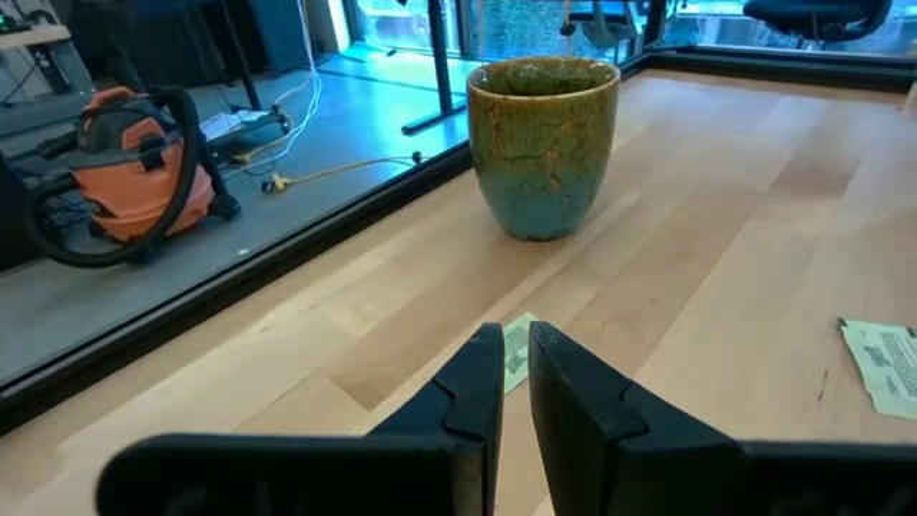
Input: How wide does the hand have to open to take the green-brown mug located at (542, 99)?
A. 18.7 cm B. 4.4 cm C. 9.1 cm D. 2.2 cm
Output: C.
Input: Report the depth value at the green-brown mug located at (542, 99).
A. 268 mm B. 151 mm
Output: A.
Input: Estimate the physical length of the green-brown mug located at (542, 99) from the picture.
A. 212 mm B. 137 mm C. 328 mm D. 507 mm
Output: B.
